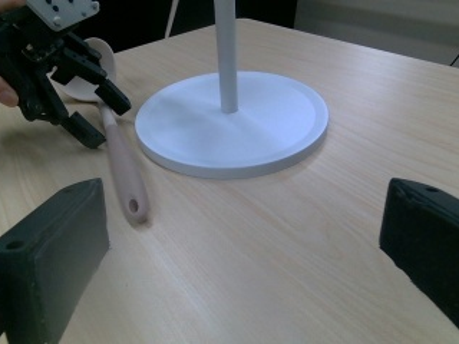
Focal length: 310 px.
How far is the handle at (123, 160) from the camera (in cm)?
26.0
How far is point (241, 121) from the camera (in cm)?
32.5
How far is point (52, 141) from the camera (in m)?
0.343
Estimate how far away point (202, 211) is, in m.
0.245
